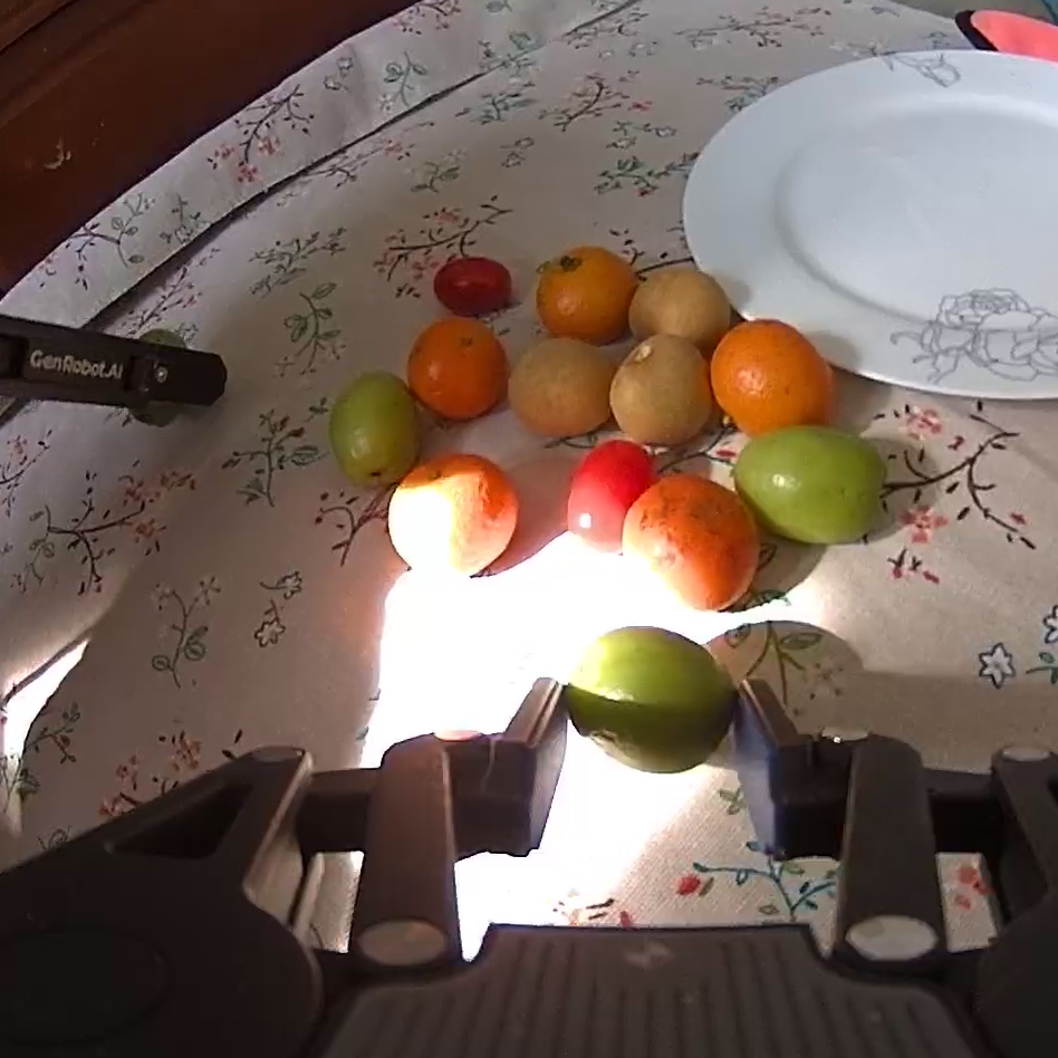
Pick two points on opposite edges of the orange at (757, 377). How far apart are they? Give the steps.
Real size ≈ 3.0 cm
Edges: (712, 385), (829, 366)
Apparent size = √((829 - 712)² + (385 - 366)²) = 119 px
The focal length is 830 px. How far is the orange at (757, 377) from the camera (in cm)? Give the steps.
Depth = focal length × real size / apparent size = 830 × 3.0 / 119 = 20.9 cm
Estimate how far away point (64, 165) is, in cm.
31.1
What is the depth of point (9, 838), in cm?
19.0
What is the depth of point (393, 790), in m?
0.080
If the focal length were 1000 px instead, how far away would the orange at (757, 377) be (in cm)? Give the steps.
Depth = focal length × real size / apparent size = 1000 × 3.0 / 119 = 25.2 cm
